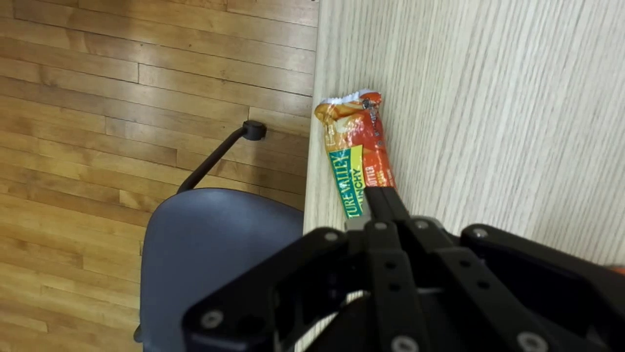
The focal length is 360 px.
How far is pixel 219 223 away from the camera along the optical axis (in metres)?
0.616

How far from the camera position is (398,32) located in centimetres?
23.4

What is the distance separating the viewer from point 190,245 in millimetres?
635

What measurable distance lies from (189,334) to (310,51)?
92.4 cm

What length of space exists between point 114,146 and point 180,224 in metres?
0.648

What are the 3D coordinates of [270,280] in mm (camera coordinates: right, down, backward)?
(-12, 30, -98)

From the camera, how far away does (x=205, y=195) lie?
606mm

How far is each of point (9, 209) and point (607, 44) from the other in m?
1.640

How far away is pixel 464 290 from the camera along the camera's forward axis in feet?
0.283

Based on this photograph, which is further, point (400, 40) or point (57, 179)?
point (57, 179)

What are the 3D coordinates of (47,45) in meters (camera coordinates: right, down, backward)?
(-0.779, -0.366, -1.035)

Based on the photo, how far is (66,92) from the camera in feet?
3.532

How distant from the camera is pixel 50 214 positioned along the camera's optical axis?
1.235 m

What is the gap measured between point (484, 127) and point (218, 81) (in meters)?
0.875

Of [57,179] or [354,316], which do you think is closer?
[354,316]

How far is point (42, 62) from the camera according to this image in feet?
3.462

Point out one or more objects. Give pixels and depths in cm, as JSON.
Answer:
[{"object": "table", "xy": [488, 121], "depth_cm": 24.4}, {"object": "orange wrapper", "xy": [361, 129], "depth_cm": 23.6}]

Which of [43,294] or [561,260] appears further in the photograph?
[43,294]
